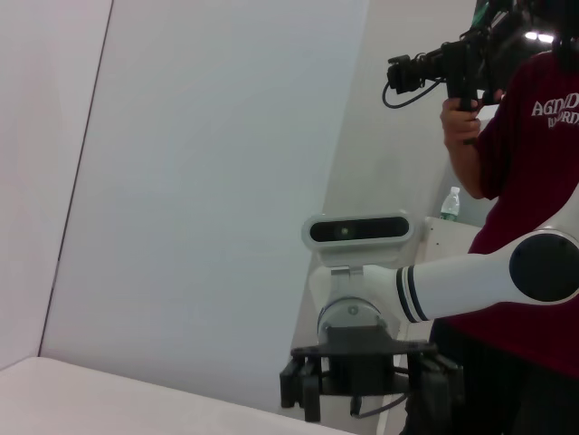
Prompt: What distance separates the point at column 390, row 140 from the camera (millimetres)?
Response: 1911 mm

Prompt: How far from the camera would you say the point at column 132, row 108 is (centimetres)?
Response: 85 cm

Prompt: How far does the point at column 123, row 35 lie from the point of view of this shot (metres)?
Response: 0.85 m

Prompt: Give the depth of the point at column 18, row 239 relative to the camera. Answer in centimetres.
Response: 73 cm

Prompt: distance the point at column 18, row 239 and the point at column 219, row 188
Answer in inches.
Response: 11 in

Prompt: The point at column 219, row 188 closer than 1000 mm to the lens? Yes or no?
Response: yes

